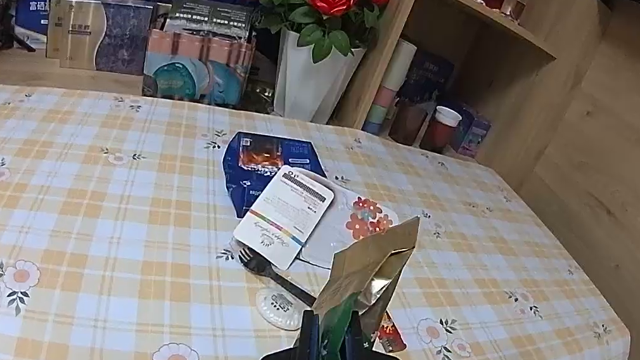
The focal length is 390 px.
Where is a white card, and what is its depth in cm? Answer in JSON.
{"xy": [286, 212], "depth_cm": 42.3}
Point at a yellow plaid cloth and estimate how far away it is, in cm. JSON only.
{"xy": [37, 281], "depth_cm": 27.9}
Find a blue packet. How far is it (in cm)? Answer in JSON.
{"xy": [255, 158], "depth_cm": 53.0}
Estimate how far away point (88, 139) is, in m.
0.468
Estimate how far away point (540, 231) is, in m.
0.745
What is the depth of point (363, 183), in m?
0.624
